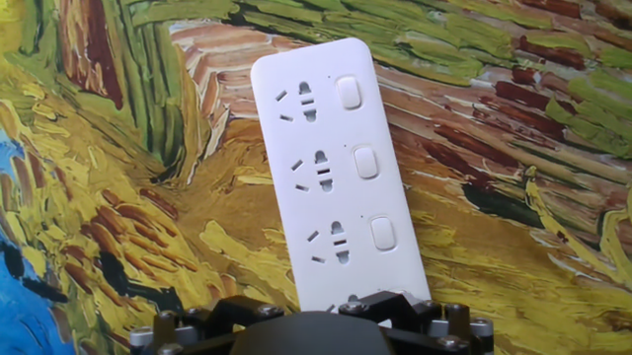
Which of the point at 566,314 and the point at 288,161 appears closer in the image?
the point at 288,161

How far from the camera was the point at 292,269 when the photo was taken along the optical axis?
0.247 meters

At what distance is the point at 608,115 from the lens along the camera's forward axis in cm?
29.0

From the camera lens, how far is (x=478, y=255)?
10.93 inches

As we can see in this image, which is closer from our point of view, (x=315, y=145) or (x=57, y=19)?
(x=315, y=145)

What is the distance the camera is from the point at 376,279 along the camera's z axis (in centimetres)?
24.7

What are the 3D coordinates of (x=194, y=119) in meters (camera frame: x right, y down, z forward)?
(-0.078, -0.034, 0.280)

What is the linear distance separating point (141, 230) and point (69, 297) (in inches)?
2.25

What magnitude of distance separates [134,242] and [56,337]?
0.071 m

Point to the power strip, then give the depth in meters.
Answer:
(336, 177), 0.251 meters

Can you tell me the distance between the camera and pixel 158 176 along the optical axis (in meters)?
0.277

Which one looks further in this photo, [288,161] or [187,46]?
[187,46]

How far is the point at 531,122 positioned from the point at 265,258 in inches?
7.50

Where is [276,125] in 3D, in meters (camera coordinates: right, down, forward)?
(-0.024, -0.028, 0.253)

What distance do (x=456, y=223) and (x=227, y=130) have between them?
0.509ft

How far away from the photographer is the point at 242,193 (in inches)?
10.94

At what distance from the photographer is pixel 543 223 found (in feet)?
0.925

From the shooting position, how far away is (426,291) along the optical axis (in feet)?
0.814
